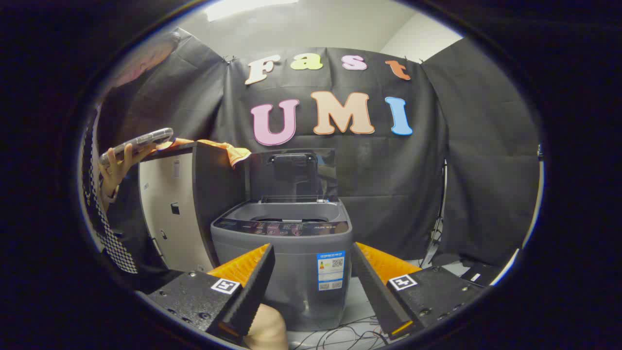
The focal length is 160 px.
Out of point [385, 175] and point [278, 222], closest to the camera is point [278, 222].
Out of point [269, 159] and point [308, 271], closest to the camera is point [308, 271].
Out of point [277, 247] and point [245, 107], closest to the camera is point [277, 247].
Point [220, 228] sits 32 cm from the camera.
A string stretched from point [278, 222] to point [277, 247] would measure 10 cm.
